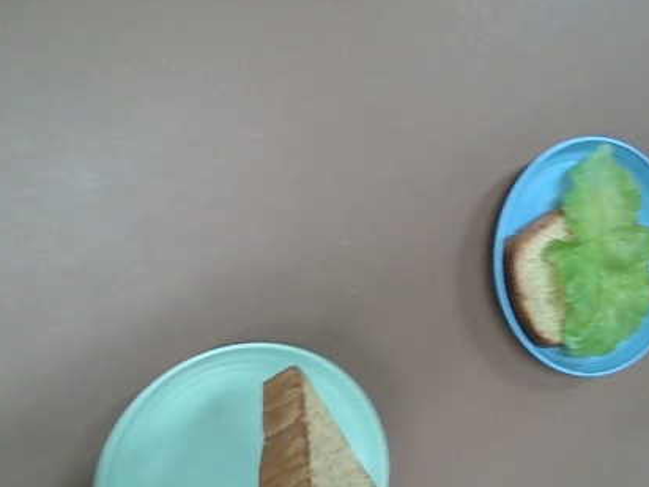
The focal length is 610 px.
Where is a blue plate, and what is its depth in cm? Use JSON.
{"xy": [539, 188], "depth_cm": 50.5}
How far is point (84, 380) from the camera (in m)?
0.40
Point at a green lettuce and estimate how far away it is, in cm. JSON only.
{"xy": [602, 263], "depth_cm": 48.9}
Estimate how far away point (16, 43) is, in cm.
37.2
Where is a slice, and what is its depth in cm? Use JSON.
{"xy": [533, 286], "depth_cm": 48.8}
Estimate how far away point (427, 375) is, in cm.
48.8
